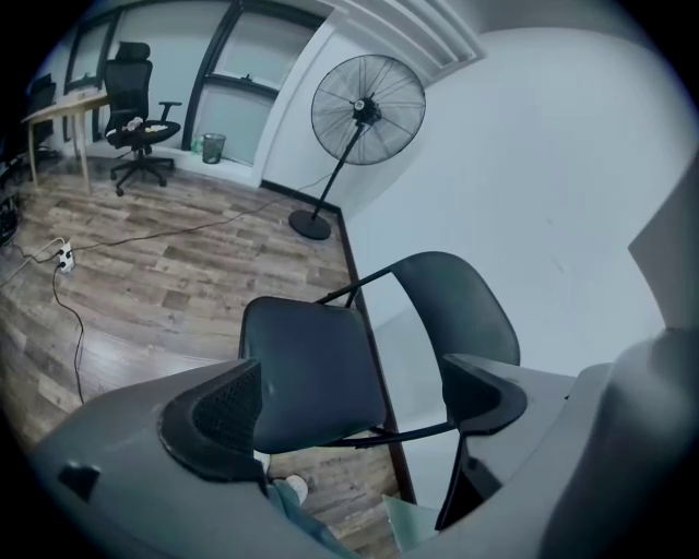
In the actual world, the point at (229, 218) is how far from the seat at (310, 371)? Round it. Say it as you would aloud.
forty-nine inches

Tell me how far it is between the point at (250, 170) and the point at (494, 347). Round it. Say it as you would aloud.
eighty-five inches

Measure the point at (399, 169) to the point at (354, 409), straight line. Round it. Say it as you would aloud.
fifty-four inches

